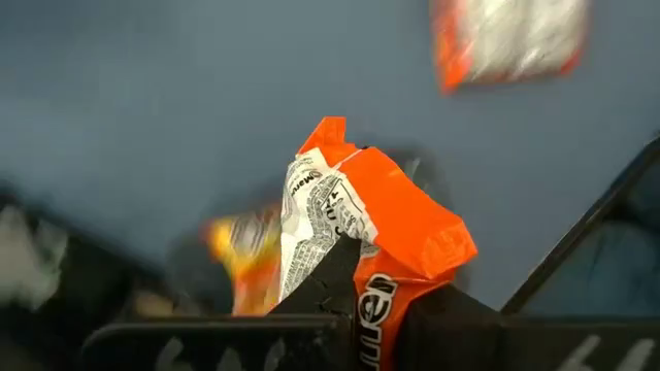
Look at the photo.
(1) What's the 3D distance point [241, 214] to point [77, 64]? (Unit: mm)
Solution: 171 millimetres
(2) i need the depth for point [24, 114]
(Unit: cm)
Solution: 25.8 centimetres
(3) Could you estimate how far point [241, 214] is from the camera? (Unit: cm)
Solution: 30.2 centimetres
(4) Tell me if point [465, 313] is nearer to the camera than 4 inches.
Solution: yes
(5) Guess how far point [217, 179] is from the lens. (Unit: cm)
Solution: 29.0 centimetres
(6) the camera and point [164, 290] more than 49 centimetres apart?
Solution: no
